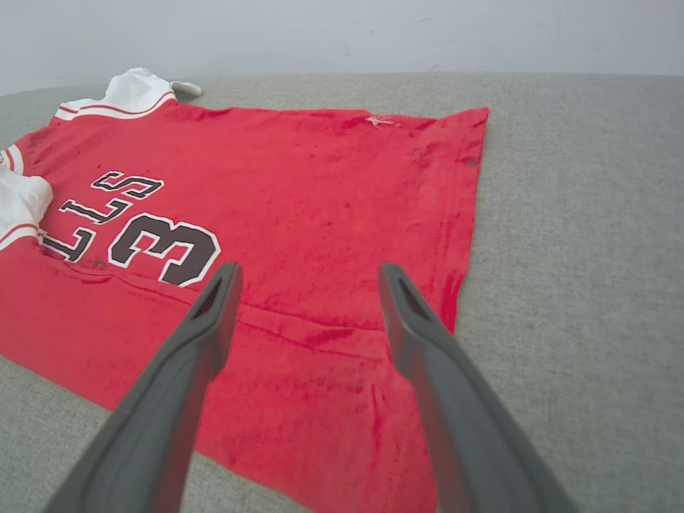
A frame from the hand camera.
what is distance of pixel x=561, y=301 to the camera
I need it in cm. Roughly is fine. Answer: 18 centimeters, roughly.
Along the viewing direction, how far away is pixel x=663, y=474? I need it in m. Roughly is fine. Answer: It's about 0.14 meters away.
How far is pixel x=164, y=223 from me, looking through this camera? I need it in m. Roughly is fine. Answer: Pixel x=164, y=223 sits about 0.23 meters away.
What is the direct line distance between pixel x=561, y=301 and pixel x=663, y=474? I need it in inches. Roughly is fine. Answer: About 3 inches apart.
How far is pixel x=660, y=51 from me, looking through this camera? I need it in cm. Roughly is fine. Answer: 43 centimeters or so.
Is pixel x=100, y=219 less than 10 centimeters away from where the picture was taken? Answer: no
